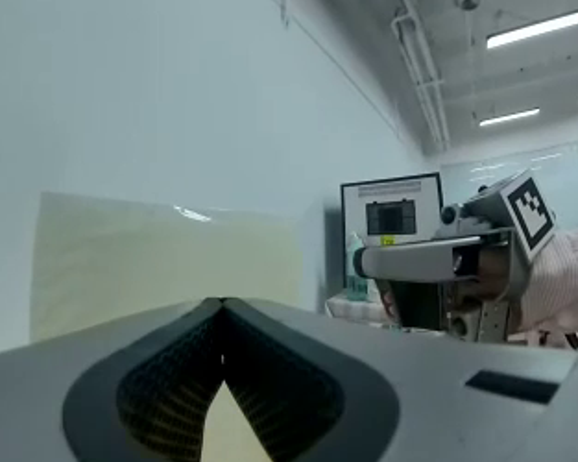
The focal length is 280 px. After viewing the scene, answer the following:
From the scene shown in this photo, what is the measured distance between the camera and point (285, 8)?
3.734 ft

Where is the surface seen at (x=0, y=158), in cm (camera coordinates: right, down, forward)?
(-48.5, -9.7, 30.7)

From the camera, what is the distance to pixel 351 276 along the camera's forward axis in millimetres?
1192

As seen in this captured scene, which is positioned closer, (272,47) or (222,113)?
(222,113)

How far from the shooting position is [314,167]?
1.316m

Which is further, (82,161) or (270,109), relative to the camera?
(270,109)

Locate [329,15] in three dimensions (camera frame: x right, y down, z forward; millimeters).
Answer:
(401, -1651, 1798)

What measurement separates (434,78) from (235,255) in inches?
161.74

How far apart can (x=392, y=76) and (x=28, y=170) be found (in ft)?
14.890

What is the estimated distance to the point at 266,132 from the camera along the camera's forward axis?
0.988 metres

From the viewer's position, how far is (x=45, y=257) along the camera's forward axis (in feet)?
0.506

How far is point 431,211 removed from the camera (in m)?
1.098

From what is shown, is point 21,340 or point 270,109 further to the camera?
point 270,109

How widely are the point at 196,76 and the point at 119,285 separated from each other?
716 mm

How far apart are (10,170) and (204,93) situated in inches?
21.98

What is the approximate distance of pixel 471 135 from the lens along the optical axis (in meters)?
6.348

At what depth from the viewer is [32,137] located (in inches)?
13.75

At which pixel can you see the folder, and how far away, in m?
[165,263], 0.206 m
